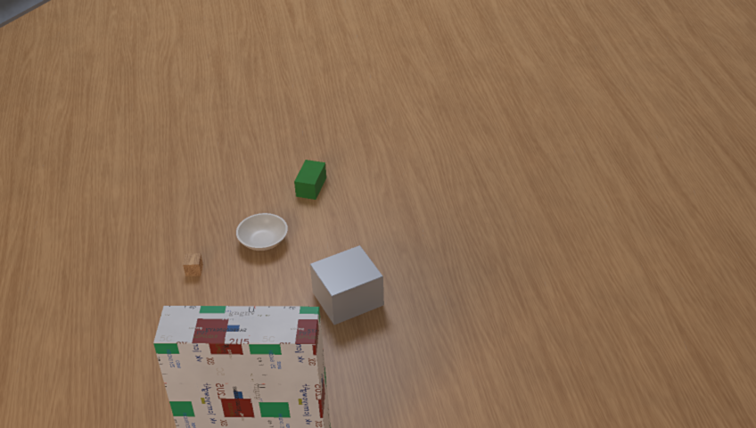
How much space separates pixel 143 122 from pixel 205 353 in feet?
3.081

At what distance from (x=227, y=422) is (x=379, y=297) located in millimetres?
411

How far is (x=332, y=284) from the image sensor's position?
1453mm

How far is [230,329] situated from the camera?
1.061 meters

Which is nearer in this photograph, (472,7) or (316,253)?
(316,253)

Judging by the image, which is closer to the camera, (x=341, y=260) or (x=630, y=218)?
(x=341, y=260)

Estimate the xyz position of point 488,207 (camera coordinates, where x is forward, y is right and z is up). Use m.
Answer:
(1.676, 0.192, 0.012)

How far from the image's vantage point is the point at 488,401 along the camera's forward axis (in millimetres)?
1362

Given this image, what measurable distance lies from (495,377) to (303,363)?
422 mm

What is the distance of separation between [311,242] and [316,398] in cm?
54.2

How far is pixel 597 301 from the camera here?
59.11 inches

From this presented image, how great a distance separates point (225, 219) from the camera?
167.0 cm

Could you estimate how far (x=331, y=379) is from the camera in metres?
1.400

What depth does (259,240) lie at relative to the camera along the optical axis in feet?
5.321

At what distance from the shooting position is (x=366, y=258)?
149.5 centimetres

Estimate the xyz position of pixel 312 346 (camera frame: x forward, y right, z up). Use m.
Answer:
(1.045, -0.071, -0.144)

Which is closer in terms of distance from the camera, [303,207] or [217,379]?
[217,379]

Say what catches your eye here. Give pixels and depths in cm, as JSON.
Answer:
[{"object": "block", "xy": [310, 179], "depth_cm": 169.0}, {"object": "bowl", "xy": [261, 231], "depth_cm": 163.9}]
